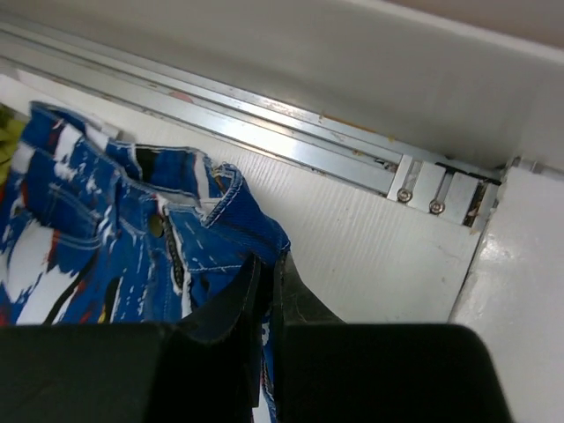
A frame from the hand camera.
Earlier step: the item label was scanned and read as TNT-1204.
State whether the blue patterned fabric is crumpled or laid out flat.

crumpled

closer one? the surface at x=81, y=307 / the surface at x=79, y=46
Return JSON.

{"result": "surface at x=81, y=307"}

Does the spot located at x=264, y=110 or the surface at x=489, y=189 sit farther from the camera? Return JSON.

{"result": "spot located at x=264, y=110"}

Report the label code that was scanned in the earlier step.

The scanned label code was TNT-1204.

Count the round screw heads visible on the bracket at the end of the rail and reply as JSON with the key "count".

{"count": 2}

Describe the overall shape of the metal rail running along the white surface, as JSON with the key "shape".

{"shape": "long and straight"}

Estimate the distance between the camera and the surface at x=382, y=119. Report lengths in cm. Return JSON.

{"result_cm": 30.5}

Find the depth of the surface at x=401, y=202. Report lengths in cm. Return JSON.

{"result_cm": 31.3}

